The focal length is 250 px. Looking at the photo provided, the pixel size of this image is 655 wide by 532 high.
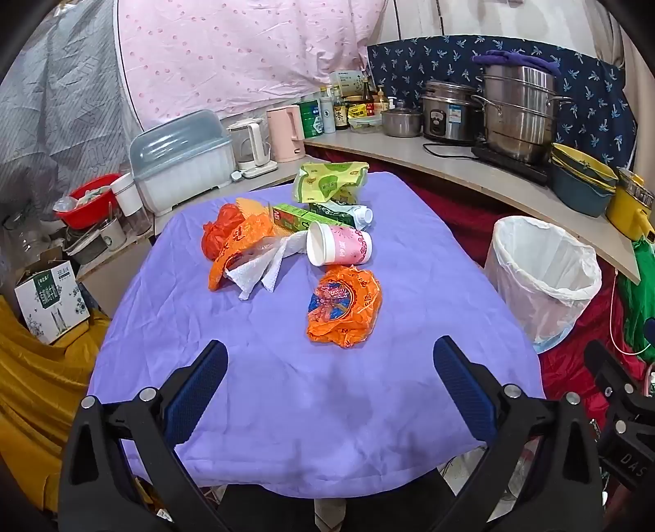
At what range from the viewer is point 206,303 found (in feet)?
1.184

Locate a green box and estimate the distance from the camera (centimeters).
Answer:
(303, 215), 43.9 centimeters

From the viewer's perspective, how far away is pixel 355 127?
1.083 m

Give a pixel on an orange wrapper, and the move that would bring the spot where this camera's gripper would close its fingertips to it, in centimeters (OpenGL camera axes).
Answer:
[344,305], offset (2.1, -1.6, -18.8)

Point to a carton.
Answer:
(348, 213)

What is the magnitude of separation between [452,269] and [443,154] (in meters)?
0.544

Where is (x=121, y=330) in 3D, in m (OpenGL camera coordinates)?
(-0.368, -0.114, -0.324)

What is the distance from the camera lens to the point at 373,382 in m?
0.250

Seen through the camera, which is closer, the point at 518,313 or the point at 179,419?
the point at 179,419

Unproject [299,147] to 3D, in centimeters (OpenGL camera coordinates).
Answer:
(-12.5, 50.4, -99.2)

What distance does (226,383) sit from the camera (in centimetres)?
25.9

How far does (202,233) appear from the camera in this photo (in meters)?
0.535

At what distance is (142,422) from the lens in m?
0.048

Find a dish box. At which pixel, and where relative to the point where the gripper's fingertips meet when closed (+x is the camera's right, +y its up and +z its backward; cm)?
(184,160), offset (-48.4, 39.0, -56.5)

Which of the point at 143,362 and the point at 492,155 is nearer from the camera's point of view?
the point at 143,362

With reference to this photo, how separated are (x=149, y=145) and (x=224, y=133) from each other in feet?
0.949

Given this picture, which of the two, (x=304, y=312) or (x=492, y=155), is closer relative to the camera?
(x=304, y=312)

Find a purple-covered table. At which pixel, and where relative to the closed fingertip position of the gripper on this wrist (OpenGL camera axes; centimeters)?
(287,389), offset (-4.5, -10.1, -12.1)

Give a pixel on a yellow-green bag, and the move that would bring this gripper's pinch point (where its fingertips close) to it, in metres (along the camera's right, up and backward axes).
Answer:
(328, 180), offset (-0.001, 0.202, -0.347)

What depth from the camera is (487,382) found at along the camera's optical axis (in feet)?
0.227

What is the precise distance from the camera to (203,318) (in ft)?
1.111

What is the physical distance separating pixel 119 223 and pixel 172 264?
49.2cm

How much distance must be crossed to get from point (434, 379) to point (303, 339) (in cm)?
16.4
